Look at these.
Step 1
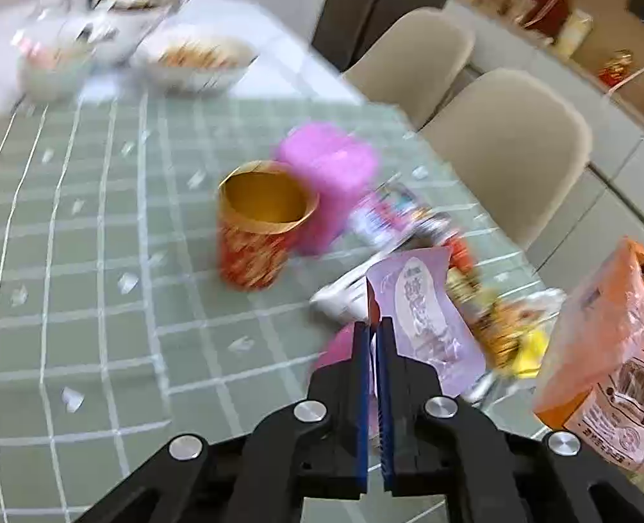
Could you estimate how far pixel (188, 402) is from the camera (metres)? 0.244 m.
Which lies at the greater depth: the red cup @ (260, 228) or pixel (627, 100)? Pixel (627, 100).
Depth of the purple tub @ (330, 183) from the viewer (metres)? 0.299 m.
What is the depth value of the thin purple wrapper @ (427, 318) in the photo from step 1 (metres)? 0.152 m.
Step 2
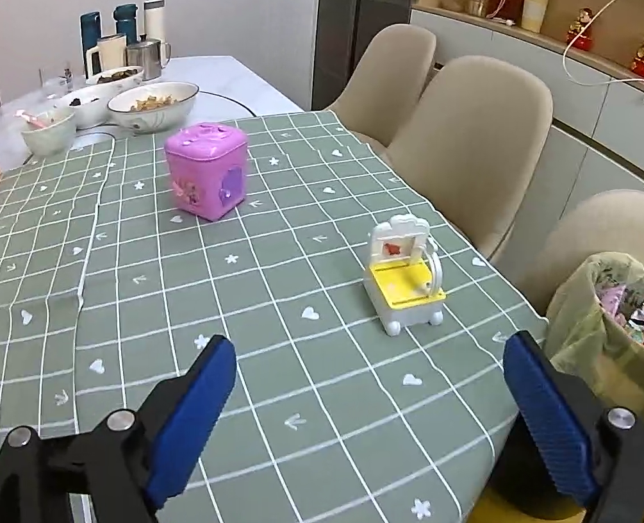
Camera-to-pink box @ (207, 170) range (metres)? 0.395 m.
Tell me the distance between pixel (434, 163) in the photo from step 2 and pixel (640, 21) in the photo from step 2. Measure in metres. 0.808 m.
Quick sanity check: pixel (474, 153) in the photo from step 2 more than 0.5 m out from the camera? Yes.
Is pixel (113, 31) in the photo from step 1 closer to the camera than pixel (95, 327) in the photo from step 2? No.
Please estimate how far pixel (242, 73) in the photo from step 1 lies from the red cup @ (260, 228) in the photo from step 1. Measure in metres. 0.334 m.
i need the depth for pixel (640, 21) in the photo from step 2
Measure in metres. 0.694 m.
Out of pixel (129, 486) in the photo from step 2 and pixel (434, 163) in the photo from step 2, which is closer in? Pixel (129, 486) in the photo from step 2.
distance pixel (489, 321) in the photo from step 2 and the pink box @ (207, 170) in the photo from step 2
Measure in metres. 0.322 m.
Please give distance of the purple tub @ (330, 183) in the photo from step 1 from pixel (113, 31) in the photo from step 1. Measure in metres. 0.506 m.
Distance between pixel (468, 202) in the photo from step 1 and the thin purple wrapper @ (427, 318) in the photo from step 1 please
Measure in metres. 0.404 m.
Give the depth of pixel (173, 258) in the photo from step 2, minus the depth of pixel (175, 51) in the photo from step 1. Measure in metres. -0.118 m.
